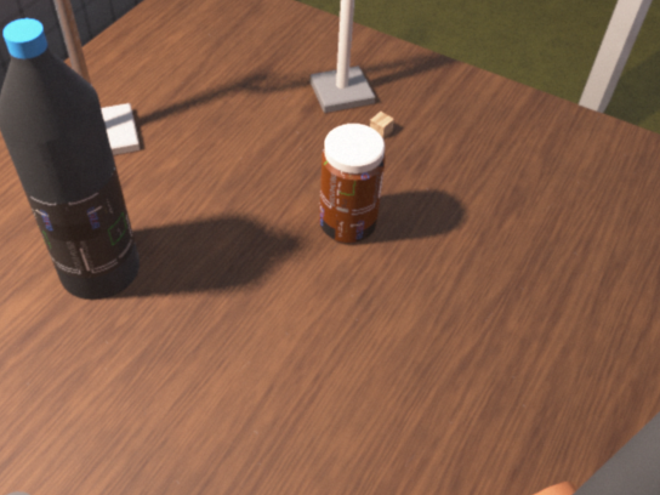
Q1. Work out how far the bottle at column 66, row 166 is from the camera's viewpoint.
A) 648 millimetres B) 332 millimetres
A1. A

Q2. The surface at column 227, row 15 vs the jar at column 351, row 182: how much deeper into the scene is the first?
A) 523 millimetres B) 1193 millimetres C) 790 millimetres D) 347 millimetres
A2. D

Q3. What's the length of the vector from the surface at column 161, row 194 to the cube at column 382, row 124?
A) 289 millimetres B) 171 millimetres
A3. A

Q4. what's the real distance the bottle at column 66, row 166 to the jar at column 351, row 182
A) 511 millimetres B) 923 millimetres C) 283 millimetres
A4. C

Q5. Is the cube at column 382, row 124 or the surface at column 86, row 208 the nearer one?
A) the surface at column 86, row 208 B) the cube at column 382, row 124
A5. A

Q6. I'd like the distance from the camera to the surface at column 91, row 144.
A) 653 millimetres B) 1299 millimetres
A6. A

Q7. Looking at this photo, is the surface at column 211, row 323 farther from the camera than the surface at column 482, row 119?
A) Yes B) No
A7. B

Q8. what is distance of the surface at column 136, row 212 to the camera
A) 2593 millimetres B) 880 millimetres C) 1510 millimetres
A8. B

